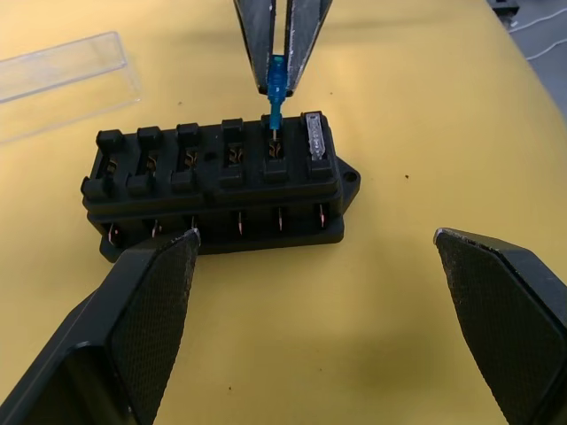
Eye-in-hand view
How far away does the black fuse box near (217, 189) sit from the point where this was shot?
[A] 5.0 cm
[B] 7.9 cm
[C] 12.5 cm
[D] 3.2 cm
[C] 12.5 cm
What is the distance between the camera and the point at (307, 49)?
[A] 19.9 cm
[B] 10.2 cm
[B] 10.2 cm
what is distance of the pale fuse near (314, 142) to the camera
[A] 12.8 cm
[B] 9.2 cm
[A] 12.8 cm
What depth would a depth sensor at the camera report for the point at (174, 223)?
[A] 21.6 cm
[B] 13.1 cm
[B] 13.1 cm
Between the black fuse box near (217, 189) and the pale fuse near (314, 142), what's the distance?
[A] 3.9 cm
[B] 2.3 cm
[A] 3.9 cm
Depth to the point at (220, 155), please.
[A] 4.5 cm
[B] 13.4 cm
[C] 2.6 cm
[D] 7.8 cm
[B] 13.4 cm
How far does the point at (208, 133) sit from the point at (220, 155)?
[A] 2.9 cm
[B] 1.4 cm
[B] 1.4 cm
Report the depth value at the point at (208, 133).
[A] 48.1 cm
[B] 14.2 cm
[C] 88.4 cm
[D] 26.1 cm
[B] 14.2 cm
